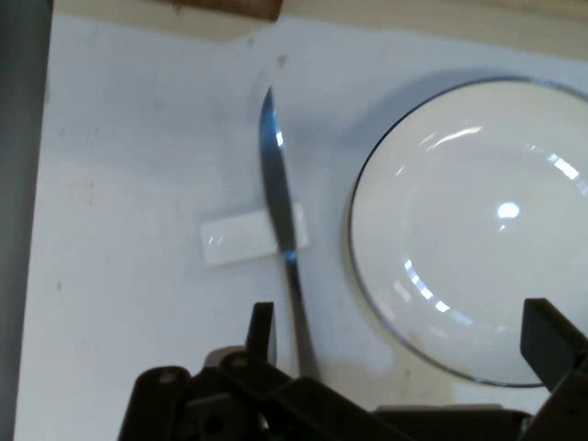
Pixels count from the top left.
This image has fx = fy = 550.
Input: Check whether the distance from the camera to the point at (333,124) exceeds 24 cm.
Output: Yep
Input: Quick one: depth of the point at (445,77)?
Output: 37.8 cm
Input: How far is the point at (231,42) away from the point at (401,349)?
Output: 24.9 cm
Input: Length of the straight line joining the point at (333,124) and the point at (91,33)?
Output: 20.5 cm
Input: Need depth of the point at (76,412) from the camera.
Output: 39.4 cm
